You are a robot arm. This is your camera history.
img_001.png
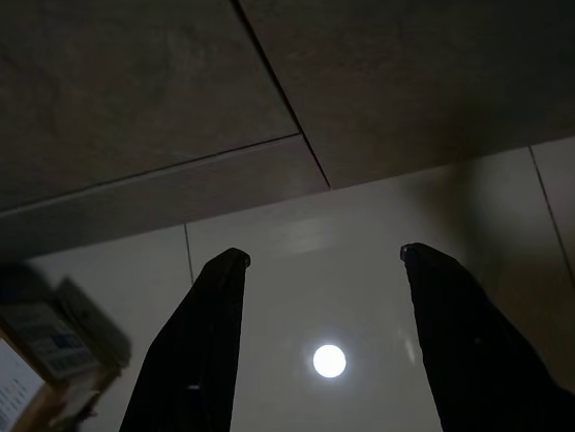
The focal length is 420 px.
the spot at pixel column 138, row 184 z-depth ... 464 mm
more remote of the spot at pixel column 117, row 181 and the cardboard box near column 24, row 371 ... The cardboard box near column 24, row 371
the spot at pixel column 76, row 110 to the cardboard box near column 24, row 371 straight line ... 515 mm
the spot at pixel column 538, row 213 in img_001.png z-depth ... 616 mm
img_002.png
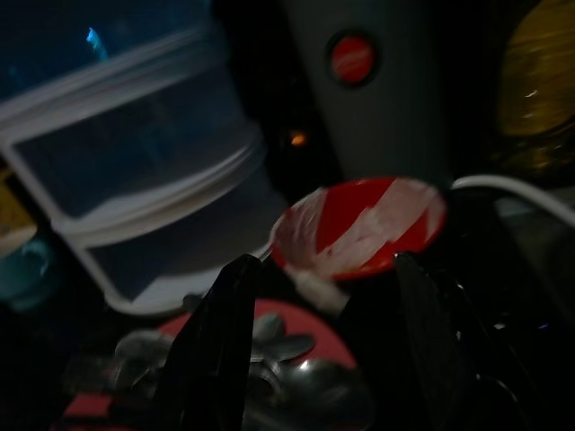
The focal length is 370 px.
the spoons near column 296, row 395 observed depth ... 211 mm
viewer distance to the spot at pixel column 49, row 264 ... 444 mm
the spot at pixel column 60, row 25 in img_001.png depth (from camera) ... 197 mm
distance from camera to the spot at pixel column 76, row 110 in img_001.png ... 279 mm
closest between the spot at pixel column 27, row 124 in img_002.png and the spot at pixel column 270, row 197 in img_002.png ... The spot at pixel column 27, row 124 in img_002.png
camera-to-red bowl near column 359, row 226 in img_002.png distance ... 328 mm
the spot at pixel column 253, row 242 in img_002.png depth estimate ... 388 mm
